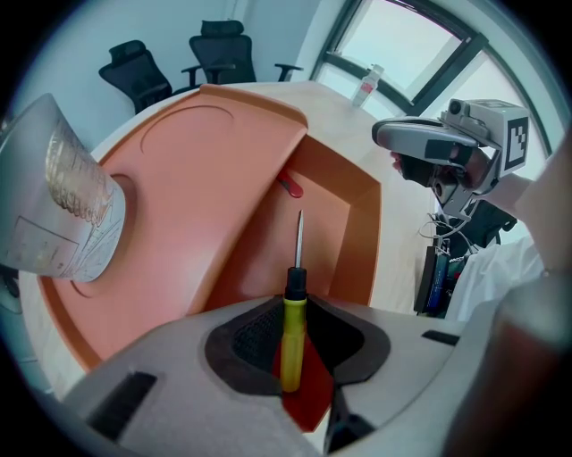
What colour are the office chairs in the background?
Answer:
Black
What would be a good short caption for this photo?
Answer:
Gripper holding a screwdriver over an open box
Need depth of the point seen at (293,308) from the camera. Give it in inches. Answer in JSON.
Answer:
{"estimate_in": 3.7}
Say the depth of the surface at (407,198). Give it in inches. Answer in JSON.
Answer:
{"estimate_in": 10.2}
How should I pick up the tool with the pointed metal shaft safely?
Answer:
By its handle, tip pointing away
